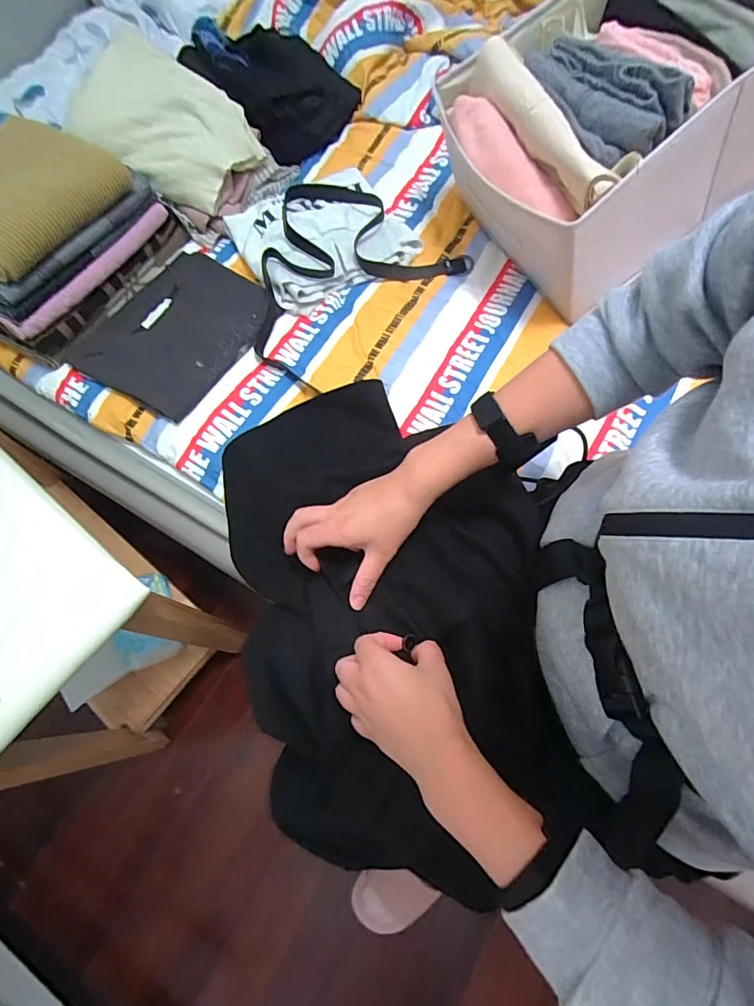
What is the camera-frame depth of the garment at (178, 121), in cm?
76.8
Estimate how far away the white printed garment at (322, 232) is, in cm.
78.0
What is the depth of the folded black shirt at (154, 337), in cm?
72.5
